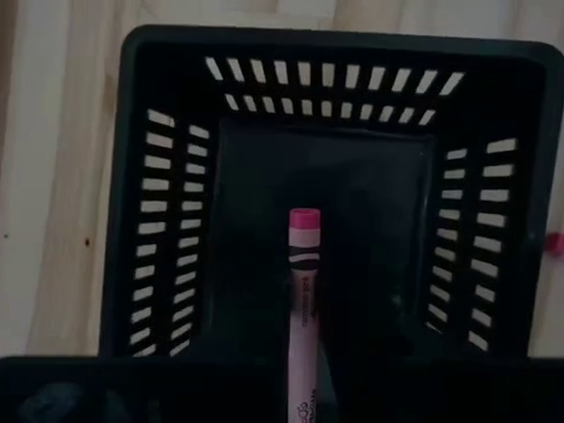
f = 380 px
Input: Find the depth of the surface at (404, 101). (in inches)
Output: 4.7
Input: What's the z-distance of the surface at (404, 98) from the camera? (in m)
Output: 0.118
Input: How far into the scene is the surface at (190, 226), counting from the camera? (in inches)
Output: 5.6
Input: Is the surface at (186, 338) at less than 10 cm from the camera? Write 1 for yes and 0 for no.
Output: 0
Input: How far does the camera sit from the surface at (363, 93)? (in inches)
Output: 4.6
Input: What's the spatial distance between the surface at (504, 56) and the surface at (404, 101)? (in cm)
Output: 3.2
